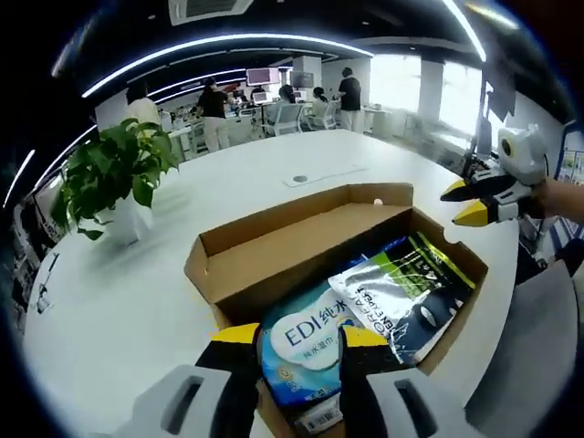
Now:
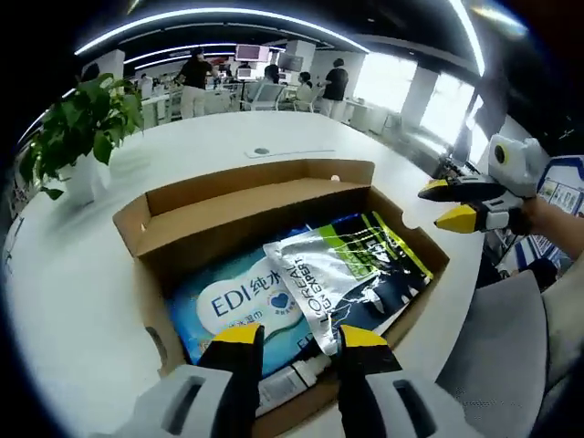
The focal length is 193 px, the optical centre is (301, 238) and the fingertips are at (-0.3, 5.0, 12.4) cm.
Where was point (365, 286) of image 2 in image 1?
[419, 305]
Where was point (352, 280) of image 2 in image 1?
[408, 301]
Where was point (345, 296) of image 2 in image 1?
[403, 316]
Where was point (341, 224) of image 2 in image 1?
[392, 249]
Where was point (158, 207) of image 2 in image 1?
[213, 248]
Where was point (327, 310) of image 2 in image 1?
[390, 330]
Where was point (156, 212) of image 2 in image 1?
[211, 252]
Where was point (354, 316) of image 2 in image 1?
[411, 332]
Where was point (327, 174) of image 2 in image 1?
[369, 198]
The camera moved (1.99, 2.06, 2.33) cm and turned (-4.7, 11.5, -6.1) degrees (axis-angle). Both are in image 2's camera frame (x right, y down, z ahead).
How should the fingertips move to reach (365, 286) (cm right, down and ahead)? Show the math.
In image 1: (419, 305)
Lens distortion: too large to triangulate
Depth ~ 16.3 cm
Right of the camera ~ 5.7 cm
Down from the camera ~ 4.4 cm
From the fingertips = (right, down, depth) - fingertips = (5.7, 4.4, 16.3) - (-0.3, 5.0, 12.4) = (6.0, -0.6, 3.9) cm
Between the fingers? no
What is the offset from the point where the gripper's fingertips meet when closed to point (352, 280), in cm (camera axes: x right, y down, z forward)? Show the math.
In image 1: (408, 301)
Lens distortion: too large to triangulate
Depth ~ 16.8 cm
Right of the camera ~ 4.6 cm
Down from the camera ~ 3.9 cm
From the fingertips = (right, down, depth) - fingertips = (4.6, 3.9, 16.8) - (-0.3, 5.0, 12.4) = (4.9, -1.1, 4.4) cm
Between the fingers? no
